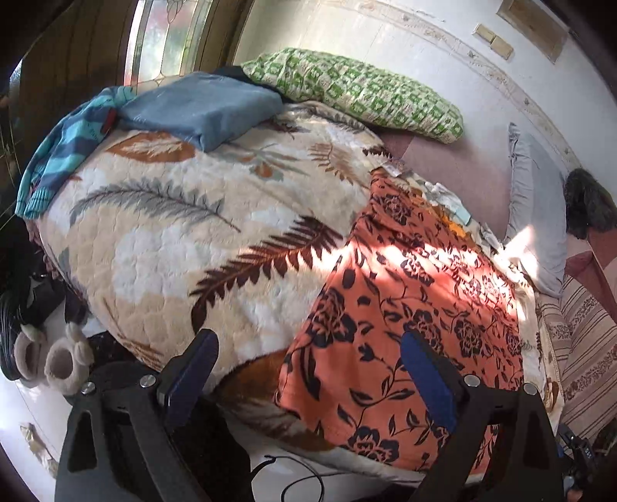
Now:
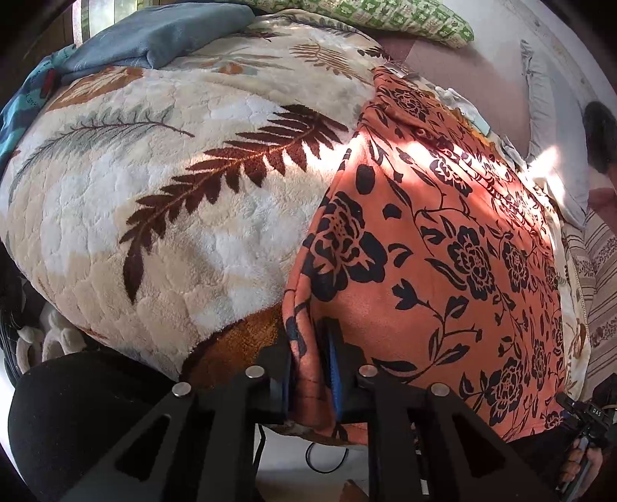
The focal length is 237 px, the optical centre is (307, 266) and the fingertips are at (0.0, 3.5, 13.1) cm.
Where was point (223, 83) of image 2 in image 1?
[259, 188]
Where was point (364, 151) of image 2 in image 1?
[350, 258]
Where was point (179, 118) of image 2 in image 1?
[228, 212]
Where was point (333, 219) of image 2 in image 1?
[326, 303]
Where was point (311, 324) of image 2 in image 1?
[301, 360]
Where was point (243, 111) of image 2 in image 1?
[273, 218]
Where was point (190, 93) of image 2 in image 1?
[235, 191]
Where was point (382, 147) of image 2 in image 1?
[365, 253]
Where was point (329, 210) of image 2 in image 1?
[324, 298]
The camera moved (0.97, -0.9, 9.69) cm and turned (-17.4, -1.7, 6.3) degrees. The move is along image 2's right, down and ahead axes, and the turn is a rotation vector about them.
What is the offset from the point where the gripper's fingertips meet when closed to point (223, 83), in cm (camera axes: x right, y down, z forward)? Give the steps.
Match in image 1: (259, 188)
Lens distortion: too large to triangulate
Depth by eye ≈ 17.2 cm
Right of the camera ≈ -8.3 cm
Down from the camera ≈ -18.0 cm
From the fingertips = (right, down, depth) − fingertips = (-8.3, -18.0, 17.2) − (0.0, 3.5, 13.1) = (-8.3, -21.5, 4.1) cm
Between the fingers? no
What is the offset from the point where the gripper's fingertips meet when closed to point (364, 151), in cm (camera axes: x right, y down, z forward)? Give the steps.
Match in image 1: (350, 258)
Lens distortion: too large to triangulate
Depth by eye ≈ 17.5 cm
Right of the camera ≈ 4.7 cm
Down from the camera ≈ -9.4 cm
From the fingertips = (right, down, depth) − fingertips = (4.7, -9.4, 17.5) − (0.0, 3.5, 13.1) = (4.7, -12.9, 4.4) cm
Between the fingers? no
